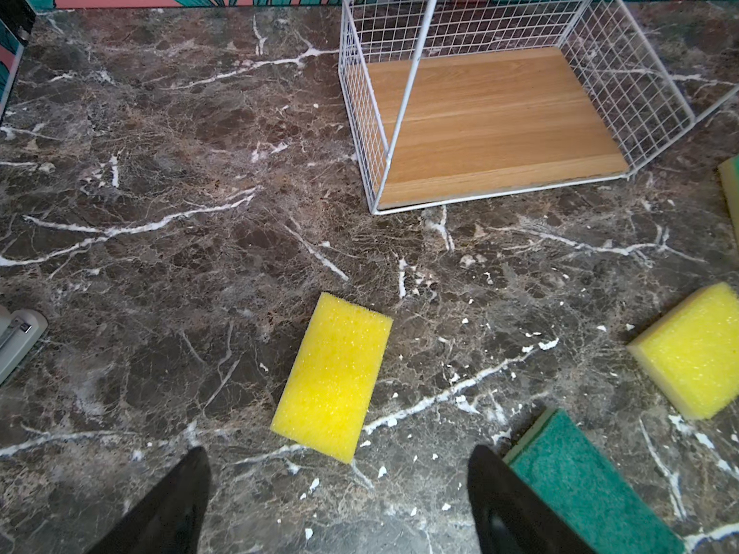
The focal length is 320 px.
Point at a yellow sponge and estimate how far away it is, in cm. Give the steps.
Location: (332, 376)
Edges: (294, 362), (372, 392)
Apparent size = √((372 - 294)² + (392 - 362)²) = 84 px
Actual size ≈ 6.9 cm
Depth = focal length · actual size / apparent size = 320 · 6.9 / 84 = 26.3 cm
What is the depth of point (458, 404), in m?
0.28
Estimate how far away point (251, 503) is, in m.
0.25
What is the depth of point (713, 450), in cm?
27.9
